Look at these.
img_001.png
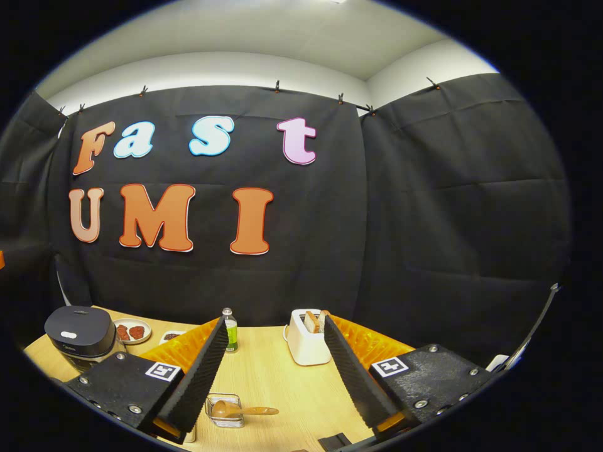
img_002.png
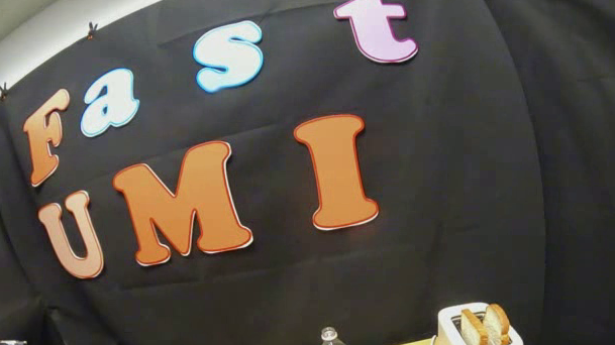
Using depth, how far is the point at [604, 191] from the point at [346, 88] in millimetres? roughly 688 mm
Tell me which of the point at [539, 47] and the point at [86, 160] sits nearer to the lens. the point at [539, 47]
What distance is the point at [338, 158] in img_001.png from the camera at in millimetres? roughly 952 mm
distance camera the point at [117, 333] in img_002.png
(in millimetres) roughly 803 mm
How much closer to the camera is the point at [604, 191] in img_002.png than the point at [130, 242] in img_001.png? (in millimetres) 125 mm
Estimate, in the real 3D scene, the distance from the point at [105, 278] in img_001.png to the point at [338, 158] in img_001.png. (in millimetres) roughly 1348 mm
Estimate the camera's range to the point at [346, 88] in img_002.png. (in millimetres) roughly 808 mm
